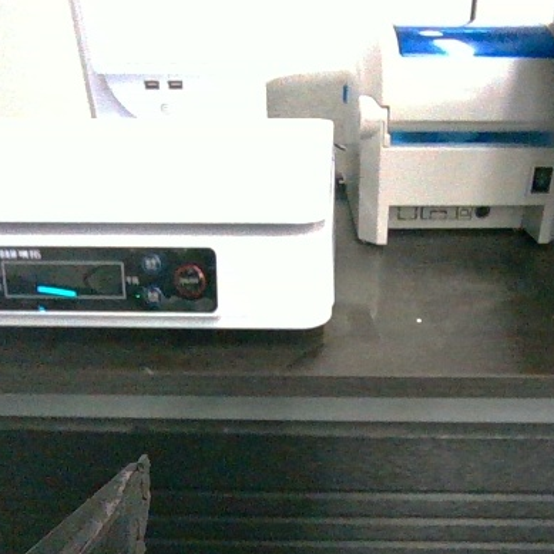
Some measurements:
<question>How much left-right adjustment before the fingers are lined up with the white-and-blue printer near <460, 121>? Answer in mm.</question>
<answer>From here, 91 millimetres to the right.</answer>
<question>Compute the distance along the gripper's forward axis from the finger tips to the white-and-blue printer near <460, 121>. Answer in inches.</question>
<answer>15.6 inches from the fingertips.</answer>
